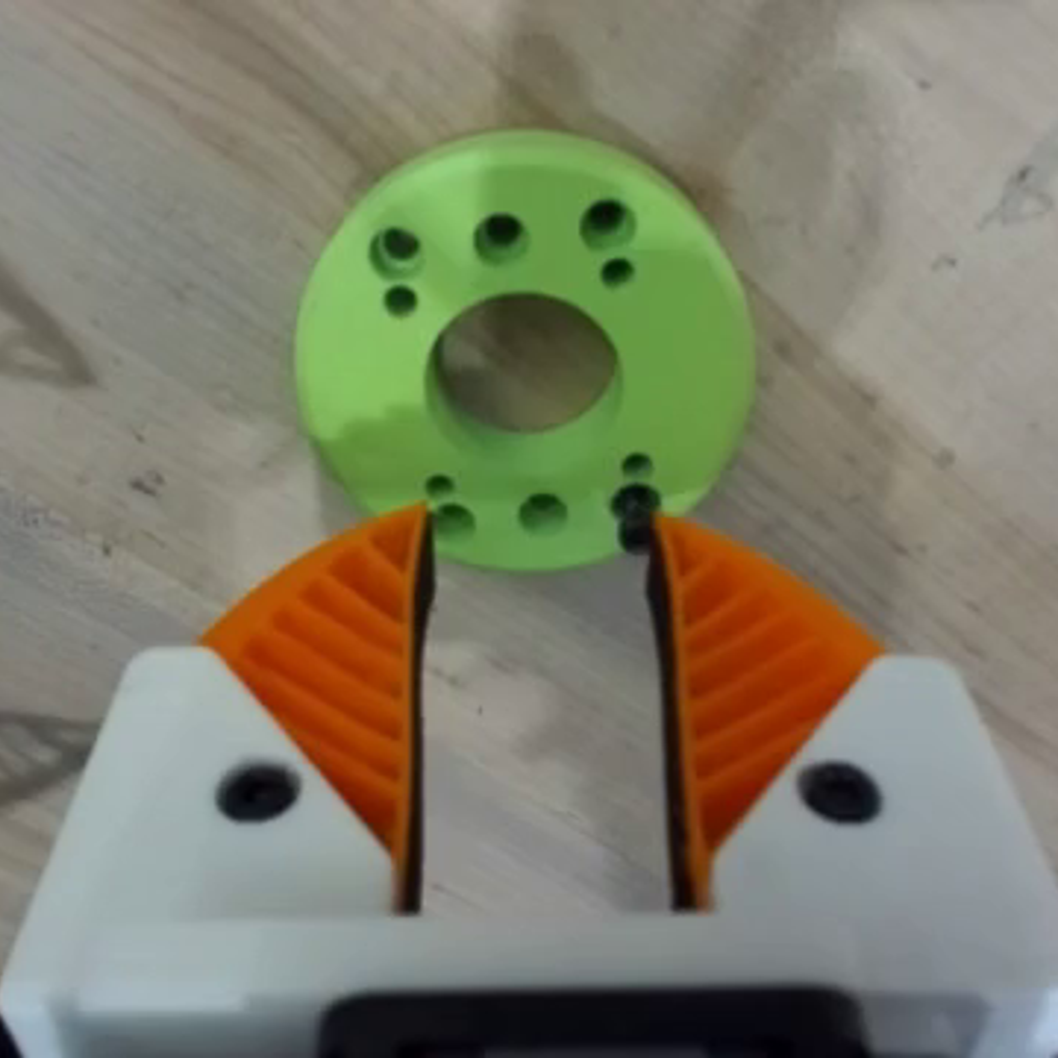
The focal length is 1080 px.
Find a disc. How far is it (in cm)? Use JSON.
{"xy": [686, 324], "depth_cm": 19.9}
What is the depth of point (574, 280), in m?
0.194
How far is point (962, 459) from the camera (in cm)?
23.4
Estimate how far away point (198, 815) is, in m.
0.112
